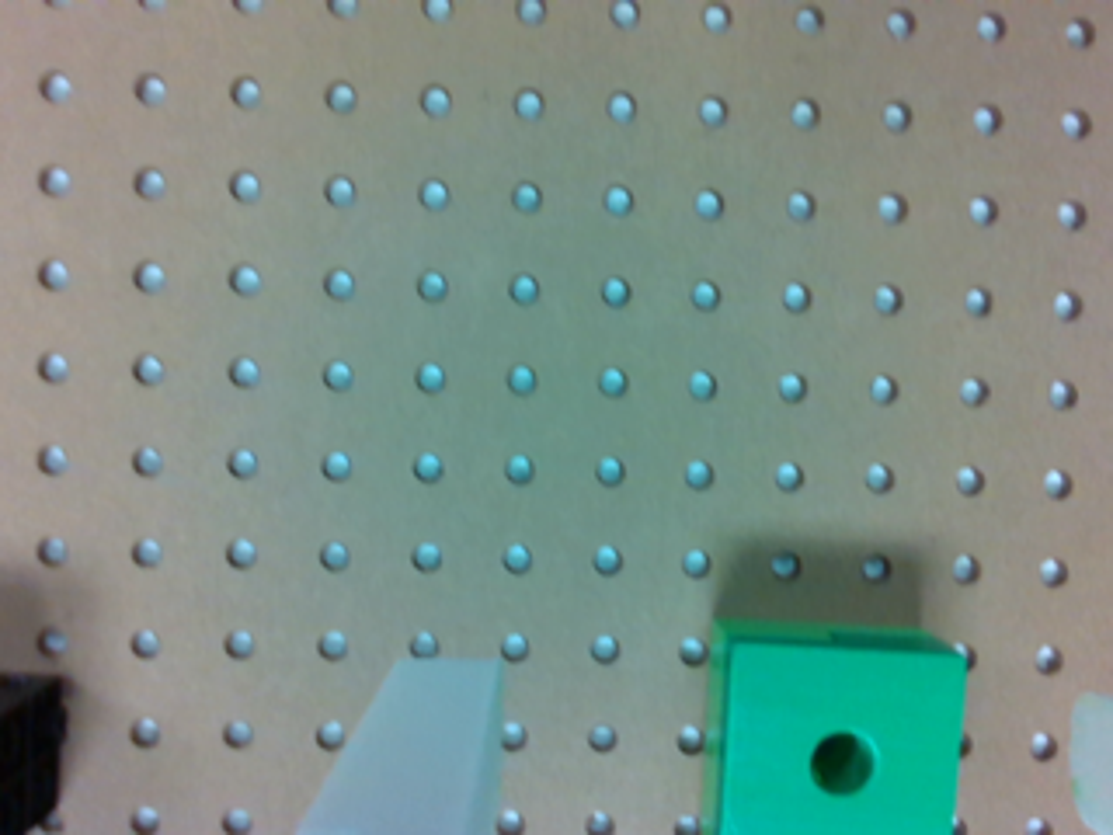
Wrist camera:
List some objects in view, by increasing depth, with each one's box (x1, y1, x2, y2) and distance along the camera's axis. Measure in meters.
- green block with hole: [703, 619, 967, 835]; 0.272 m
- black plastic part: [0, 675, 66, 835]; 0.278 m

